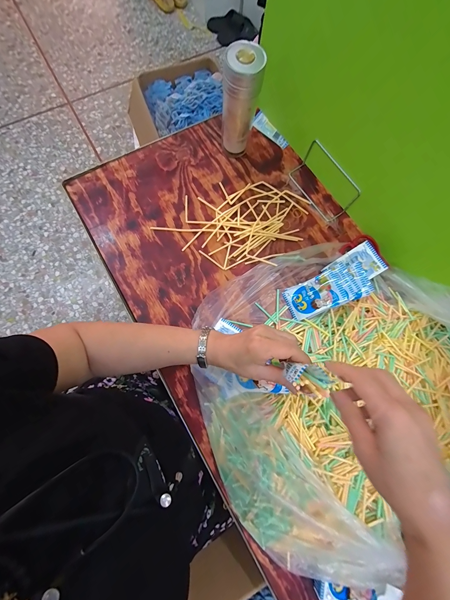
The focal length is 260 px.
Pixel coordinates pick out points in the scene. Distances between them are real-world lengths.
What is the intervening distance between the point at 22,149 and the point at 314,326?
5.148 feet

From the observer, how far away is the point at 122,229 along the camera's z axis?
0.55 meters

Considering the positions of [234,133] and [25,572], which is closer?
[25,572]

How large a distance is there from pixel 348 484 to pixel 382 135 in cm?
70.5

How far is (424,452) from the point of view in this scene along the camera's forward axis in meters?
0.19

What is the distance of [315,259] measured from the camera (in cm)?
53.3

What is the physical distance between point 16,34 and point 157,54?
0.70m

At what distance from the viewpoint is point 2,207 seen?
1.18 m

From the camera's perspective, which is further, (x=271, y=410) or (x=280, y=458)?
(x=271, y=410)

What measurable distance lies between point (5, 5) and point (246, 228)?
185.3 cm

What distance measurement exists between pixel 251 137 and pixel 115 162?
31.4 cm

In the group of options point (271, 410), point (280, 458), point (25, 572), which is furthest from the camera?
point (271, 410)

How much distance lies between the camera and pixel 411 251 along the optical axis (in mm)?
647

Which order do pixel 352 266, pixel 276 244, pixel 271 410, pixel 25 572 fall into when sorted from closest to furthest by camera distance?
pixel 25 572 < pixel 271 410 < pixel 352 266 < pixel 276 244

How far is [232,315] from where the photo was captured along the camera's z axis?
0.51m

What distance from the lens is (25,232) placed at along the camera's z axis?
45.60 inches

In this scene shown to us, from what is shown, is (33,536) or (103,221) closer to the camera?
(33,536)

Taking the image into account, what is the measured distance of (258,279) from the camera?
0.52 metres

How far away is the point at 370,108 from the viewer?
0.57m

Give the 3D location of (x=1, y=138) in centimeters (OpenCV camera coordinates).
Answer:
(-109.3, -79.2, 123.8)

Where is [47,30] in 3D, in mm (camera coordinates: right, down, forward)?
(-873, -1320, 1249)

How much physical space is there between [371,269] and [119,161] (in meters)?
0.58

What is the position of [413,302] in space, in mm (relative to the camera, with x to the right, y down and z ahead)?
(379, 4, 522)
